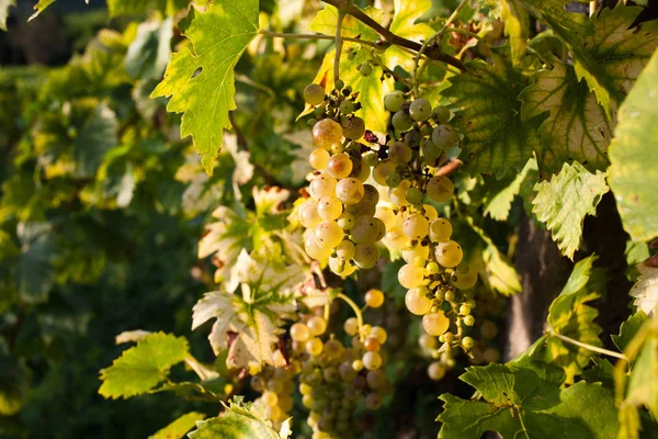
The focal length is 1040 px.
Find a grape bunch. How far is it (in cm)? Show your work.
Pixel: (340, 187)
Opposite edges: (338, 81), (347, 274)
Apparent span = √((347 − 338)² + (274 − 81)²) = 193 px
Physical span ≈ 11.5 cm
Distance from the camera = focal length × physical span ÷ apparent span = 1040 × 11.5 ÷ 193 = 62.0 cm
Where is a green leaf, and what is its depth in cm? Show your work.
Pixel: (492, 116)
Opposite edges: (480, 60), (503, 173)
Apparent span = √((503 − 480)² + (173 − 60)²) = 115 px
Physical span ≈ 7.0 cm
Distance from the camera = focal length × physical span ÷ apparent span = 1040 × 7.0 ÷ 115 = 63.3 cm
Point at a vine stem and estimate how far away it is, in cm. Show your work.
Pixel: (314, 37)
Opposite edges: (258, 32), (376, 43)
Apparent span = √((376 − 258)² + (43 − 32)²) = 119 px
Physical span ≈ 7.4 cm
Distance from the camera = focal length × physical span ÷ apparent span = 1040 × 7.4 ÷ 119 = 64.7 cm
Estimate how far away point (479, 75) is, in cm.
63.8
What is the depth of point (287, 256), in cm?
85.2
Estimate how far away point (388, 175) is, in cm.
61.4
